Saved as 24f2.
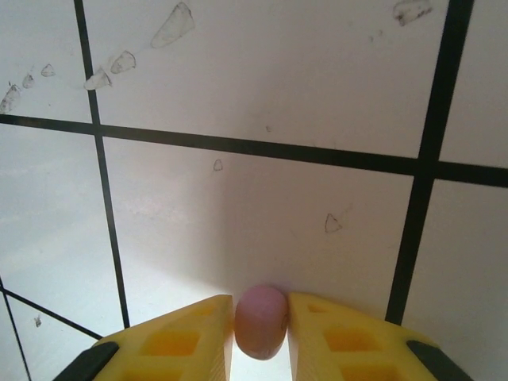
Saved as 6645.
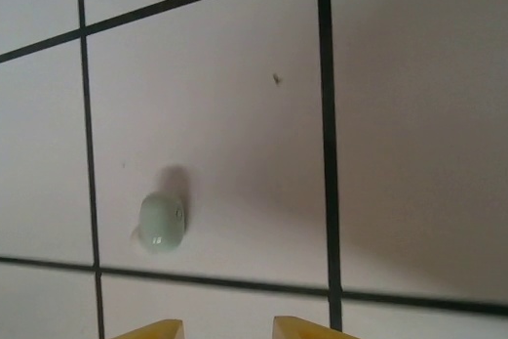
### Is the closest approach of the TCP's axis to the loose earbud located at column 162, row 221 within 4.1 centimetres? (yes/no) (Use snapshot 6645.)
Yes

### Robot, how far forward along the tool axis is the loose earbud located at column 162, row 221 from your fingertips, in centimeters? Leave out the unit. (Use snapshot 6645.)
4.7

